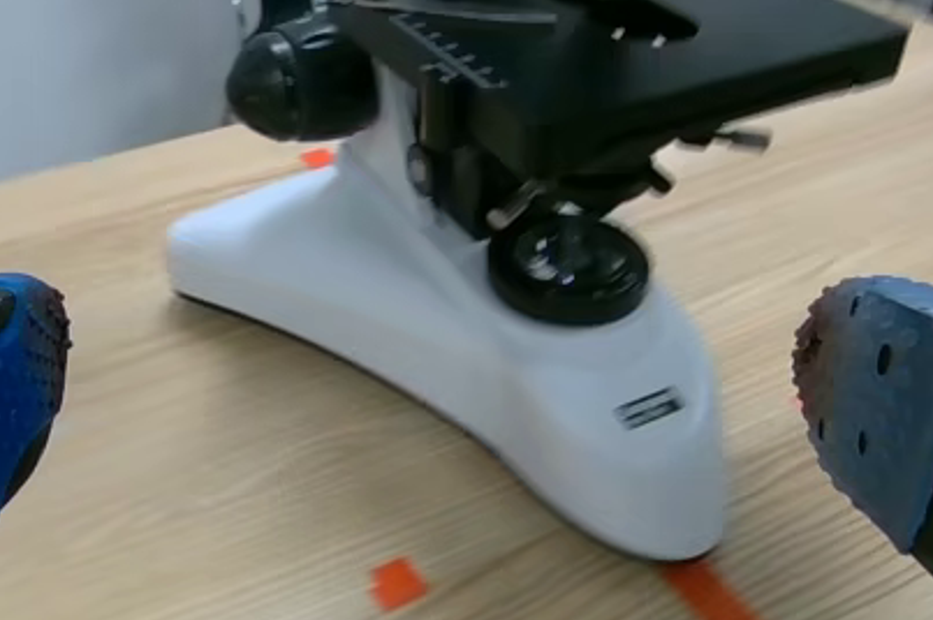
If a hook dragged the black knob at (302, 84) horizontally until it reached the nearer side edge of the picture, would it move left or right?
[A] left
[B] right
[A]

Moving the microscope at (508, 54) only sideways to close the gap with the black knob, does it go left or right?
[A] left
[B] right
[A]

